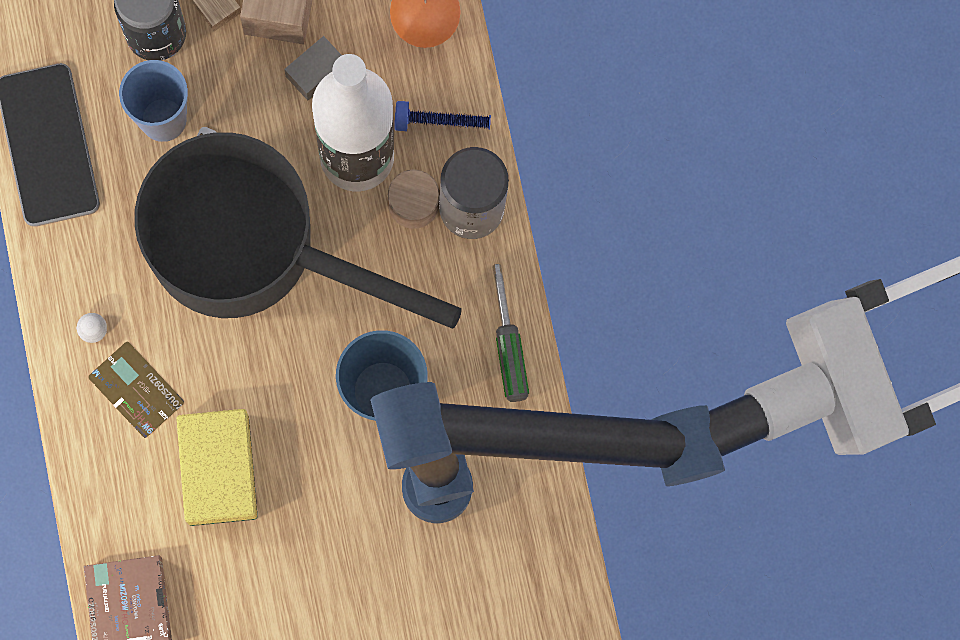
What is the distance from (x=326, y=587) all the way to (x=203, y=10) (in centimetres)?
60.0

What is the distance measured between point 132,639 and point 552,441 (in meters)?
0.569

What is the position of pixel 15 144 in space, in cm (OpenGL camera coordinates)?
(-47.0, 17.7, -246.5)

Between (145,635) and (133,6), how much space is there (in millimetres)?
611

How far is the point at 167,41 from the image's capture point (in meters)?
2.440

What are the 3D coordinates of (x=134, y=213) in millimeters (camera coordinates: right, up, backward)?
(-335, 103, -2366)

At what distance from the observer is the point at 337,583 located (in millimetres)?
2399

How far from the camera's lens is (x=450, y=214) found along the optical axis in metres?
2.396

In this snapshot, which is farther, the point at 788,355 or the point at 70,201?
the point at 788,355

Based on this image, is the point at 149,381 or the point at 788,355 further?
the point at 788,355

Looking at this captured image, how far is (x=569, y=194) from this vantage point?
3402mm

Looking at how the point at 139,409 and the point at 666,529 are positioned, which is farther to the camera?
the point at 666,529

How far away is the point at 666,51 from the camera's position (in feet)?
11.302

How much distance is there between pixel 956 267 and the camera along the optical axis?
217.7cm

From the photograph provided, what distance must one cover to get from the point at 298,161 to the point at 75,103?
0.234 m

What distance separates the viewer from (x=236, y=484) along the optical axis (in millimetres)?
2376

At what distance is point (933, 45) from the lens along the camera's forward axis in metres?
3.457
